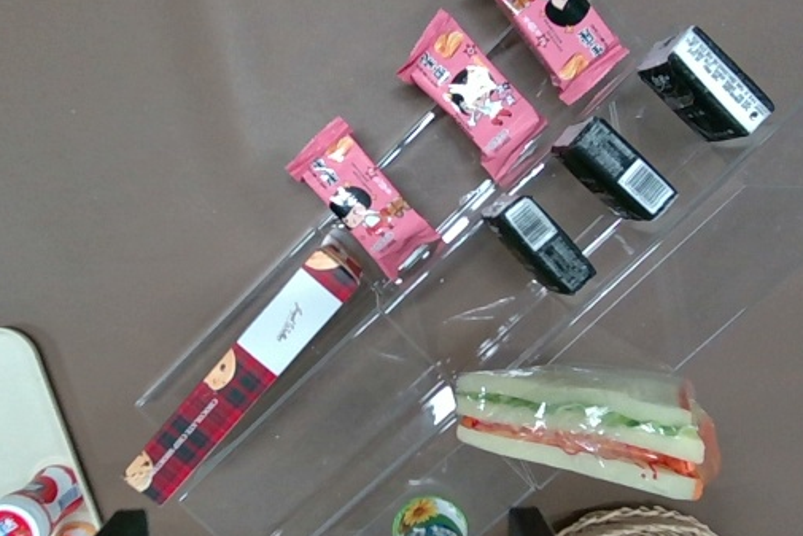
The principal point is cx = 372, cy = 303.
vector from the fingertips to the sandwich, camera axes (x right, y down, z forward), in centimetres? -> (14.3, 1.2, 16.4)
